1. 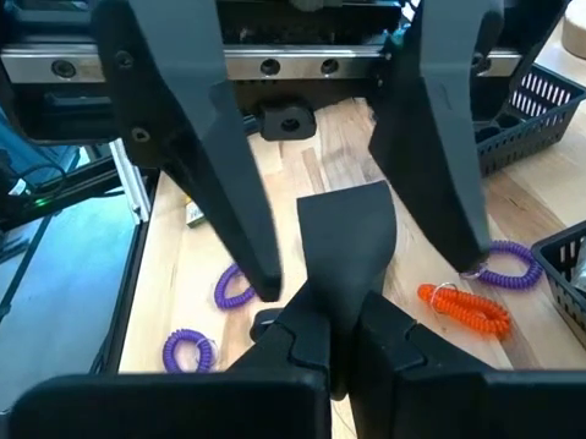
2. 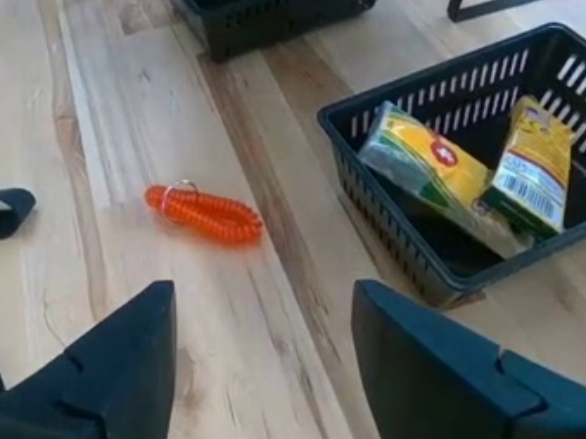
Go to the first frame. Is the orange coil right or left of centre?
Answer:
Right.
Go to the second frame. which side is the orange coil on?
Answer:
Left.
